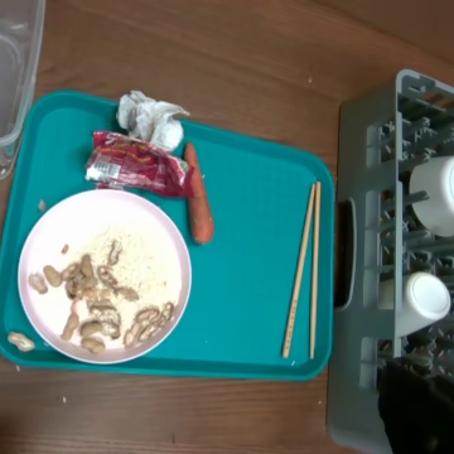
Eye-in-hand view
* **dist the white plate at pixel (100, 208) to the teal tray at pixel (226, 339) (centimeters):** 21.8
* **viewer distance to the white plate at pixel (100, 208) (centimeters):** 45.6
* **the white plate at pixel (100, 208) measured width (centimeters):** 18.6
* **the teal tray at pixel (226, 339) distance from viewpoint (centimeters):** 49.8
